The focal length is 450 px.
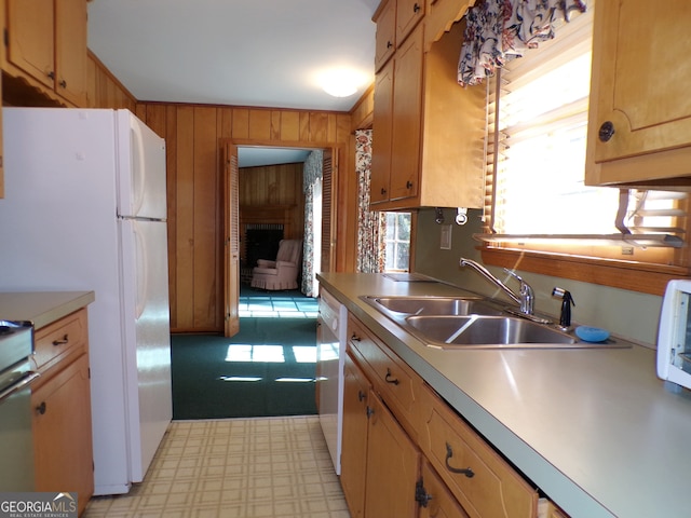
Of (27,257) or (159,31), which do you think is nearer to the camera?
(27,257)

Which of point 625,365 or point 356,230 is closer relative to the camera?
point 625,365

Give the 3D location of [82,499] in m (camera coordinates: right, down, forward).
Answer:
(-1.05, 0.96, 1.77)

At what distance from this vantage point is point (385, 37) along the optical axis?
97.0 inches

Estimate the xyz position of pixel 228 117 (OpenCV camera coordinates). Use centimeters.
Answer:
(-124, -150, 471)

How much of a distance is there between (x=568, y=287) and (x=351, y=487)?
1.11 m

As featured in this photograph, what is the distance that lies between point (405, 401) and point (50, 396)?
1.20 metres

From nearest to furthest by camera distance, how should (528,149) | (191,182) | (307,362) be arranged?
(528,149)
(307,362)
(191,182)

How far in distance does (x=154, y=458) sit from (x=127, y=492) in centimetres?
33

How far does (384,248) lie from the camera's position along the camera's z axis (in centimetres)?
432

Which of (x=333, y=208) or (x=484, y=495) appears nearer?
(x=484, y=495)

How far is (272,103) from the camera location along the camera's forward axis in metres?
4.58

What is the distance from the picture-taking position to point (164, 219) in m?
2.48

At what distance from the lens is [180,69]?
3688mm

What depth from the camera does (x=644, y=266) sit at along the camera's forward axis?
1146 millimetres

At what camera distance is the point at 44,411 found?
1.46m

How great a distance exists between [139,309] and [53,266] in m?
0.38

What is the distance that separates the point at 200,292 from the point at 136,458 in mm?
2938

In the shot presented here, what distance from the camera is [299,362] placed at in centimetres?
387

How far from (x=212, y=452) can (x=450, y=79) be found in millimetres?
2227

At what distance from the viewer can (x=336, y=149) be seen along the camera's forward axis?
4.71 m

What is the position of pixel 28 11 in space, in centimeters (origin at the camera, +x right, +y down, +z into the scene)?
(-131, -102, 184)

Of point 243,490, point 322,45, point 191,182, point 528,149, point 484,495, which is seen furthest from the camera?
point 191,182
